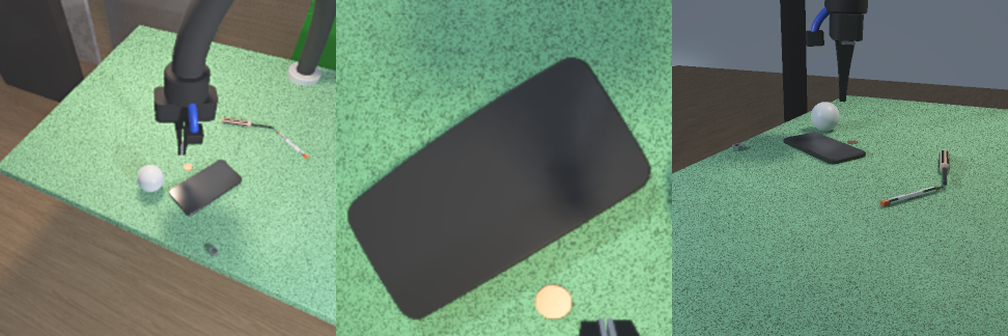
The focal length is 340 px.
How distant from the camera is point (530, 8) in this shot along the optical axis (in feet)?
0.558

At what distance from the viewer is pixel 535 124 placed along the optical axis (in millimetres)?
160

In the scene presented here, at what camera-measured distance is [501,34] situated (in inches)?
6.79

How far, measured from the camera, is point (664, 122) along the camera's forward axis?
0.513ft

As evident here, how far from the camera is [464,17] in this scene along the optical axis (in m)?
0.176

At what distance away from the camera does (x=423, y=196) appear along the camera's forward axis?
0.553ft

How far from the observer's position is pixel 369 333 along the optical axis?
0.601ft

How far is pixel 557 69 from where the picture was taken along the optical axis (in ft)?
0.520
